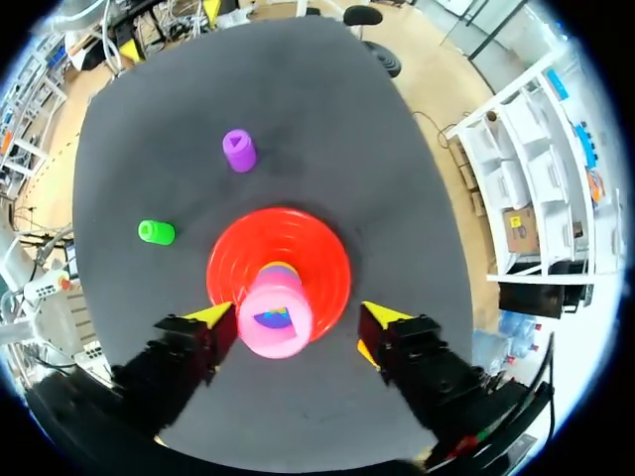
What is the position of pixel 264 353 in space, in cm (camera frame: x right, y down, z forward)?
(-2.0, 6.0, 8.9)

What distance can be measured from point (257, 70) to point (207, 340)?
37.8cm

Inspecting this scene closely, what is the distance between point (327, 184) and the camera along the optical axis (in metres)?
0.264

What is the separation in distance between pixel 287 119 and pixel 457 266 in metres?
0.347

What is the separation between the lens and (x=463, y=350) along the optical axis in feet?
0.853

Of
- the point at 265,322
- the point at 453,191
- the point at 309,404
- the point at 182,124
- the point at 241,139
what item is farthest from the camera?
the point at 453,191

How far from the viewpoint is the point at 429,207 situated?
0.899 ft

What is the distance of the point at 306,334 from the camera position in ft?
0.307

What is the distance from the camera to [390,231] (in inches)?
10.46

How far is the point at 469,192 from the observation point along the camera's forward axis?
1.148 m

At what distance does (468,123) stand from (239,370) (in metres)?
1.632

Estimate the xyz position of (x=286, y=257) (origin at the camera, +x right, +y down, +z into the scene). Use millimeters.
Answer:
(-21, 28, 228)

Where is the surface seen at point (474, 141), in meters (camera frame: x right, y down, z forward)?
(1.141, -0.612, 0.970)

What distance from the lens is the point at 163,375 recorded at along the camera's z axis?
44 millimetres

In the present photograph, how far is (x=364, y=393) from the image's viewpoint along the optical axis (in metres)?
0.240

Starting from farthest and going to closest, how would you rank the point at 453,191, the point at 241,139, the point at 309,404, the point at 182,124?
the point at 453,191 → the point at 182,124 → the point at 309,404 → the point at 241,139

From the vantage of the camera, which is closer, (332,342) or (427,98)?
(332,342)

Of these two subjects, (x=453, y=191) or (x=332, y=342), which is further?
(x=453, y=191)

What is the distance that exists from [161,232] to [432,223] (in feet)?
1.203

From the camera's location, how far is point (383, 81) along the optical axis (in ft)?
0.949

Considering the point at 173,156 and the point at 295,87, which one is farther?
the point at 295,87

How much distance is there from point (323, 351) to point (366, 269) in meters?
0.123

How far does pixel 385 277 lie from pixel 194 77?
45.5 centimetres
